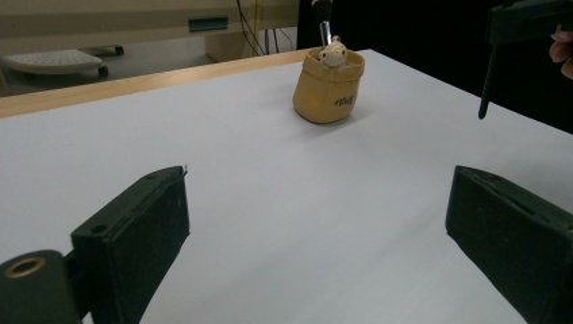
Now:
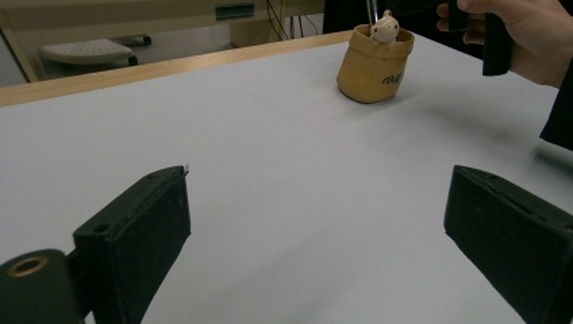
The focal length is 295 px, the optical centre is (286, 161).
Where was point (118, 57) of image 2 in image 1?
[87, 67]
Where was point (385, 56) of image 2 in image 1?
[336, 79]
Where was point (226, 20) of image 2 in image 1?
[199, 33]
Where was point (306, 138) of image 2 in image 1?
[257, 161]
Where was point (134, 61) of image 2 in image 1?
[105, 72]
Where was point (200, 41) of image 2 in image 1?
[175, 51]
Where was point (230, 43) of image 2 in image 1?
[205, 54]
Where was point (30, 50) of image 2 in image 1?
out of view
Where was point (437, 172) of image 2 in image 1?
[383, 193]
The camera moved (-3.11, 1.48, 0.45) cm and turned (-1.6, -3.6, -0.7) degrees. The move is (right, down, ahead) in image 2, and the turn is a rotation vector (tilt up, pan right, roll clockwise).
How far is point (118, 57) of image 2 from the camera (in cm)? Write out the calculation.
Same point in image 1: (87, 67)
Lens distortion: small
Without the rotation = (87, 67) rotated by (1.6, 3.6, 0.7) degrees = (112, 59)
Disparity in x = 112 - 118 = -6 px, too small to triangulate
Depth by eye ≈ 162.8 cm
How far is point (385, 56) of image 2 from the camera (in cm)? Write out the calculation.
Same point in image 1: (336, 79)
Lens distortion: small
Without the rotation = (336, 79) rotated by (1.6, 3.6, 0.7) degrees = (357, 70)
Disparity in x = 357 - 385 = -28 px
Pixels from centre = 357 - 286 = 71 px
Depth = (focal length * move right - pixels from centre * move ahead) / disparity = (295 * (-3.11) - 71 * 0.45) / (-28) = (-917.45 - 31.95) / (-28) = -949.4 / (-28) = 33.9 cm
